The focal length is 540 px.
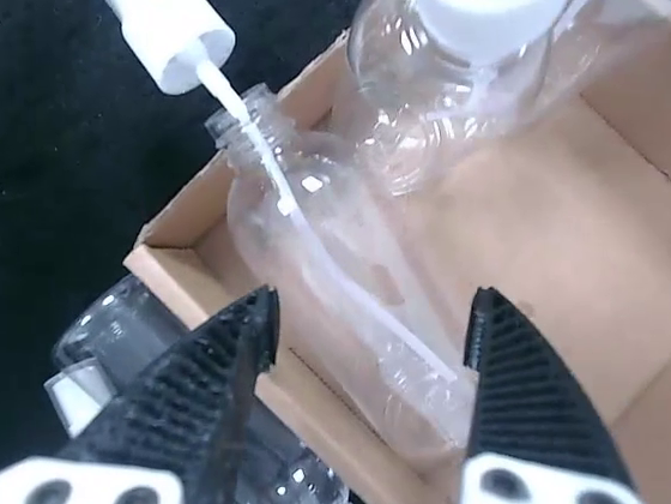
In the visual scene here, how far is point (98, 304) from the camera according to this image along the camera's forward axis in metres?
0.185

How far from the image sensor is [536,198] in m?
0.200

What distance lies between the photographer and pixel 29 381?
0.613ft

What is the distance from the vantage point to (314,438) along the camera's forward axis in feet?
0.467

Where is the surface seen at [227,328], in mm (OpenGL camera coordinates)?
(-23, -16, -113)

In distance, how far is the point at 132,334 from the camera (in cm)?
18.2

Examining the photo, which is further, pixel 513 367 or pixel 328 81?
pixel 328 81

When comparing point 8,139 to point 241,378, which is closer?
point 241,378

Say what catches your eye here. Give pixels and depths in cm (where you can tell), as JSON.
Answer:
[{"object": "cardboard box", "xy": [612, 299], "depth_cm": 20.0}, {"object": "clear bottle", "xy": [313, 263]}]

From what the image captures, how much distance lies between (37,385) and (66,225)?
0.056 meters

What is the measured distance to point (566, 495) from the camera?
0.076m

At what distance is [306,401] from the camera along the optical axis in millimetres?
153

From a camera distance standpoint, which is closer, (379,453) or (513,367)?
(513,367)

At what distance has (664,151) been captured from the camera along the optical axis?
0.188 m

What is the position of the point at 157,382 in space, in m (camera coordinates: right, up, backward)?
(-0.032, -0.023, -0.097)

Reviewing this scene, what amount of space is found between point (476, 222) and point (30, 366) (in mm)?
165

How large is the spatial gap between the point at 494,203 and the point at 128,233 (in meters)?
0.131

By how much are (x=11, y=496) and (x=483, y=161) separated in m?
0.172
